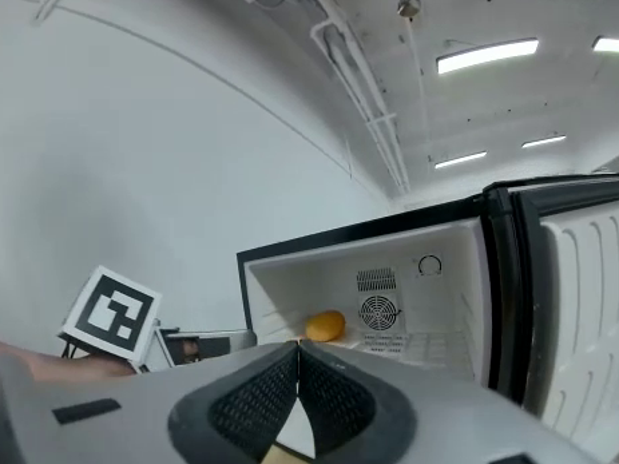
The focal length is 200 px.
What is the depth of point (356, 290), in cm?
44.0
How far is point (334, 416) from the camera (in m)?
0.07
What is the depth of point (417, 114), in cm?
264.6
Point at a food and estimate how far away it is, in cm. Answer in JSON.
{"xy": [325, 325], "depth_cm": 38.5}
